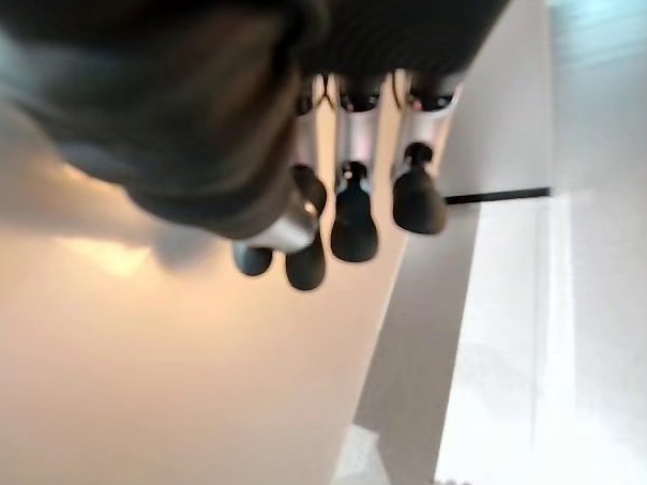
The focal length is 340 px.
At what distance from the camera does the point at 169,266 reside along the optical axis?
0.166 meters

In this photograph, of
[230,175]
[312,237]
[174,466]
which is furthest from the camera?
[174,466]

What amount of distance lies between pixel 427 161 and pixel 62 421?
176 millimetres

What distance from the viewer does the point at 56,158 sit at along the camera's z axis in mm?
127

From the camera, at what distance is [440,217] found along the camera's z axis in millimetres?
120

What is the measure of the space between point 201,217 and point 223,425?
0.561 ft

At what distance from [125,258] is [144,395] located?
6.7 centimetres

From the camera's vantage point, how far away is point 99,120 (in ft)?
0.165

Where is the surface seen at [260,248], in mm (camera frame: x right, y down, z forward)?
(-22, 2, 119)

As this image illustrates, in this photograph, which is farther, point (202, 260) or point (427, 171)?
point (202, 260)

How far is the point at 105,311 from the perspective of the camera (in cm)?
14.2

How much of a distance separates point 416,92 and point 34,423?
18.2 cm

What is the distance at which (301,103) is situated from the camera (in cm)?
11.0

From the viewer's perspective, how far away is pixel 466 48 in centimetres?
7.4

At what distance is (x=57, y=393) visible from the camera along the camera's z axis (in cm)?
12.7

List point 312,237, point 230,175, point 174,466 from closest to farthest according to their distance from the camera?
point 230,175, point 312,237, point 174,466

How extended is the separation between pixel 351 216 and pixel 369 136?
0.098ft

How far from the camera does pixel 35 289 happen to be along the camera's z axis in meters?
0.122

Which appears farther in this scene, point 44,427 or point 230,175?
point 44,427

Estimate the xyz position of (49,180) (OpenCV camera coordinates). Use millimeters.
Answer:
(-104, -24, 125)

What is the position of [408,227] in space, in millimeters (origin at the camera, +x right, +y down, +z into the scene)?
(30, -5, 120)

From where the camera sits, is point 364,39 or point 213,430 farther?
point 213,430

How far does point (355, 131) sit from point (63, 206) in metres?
0.116
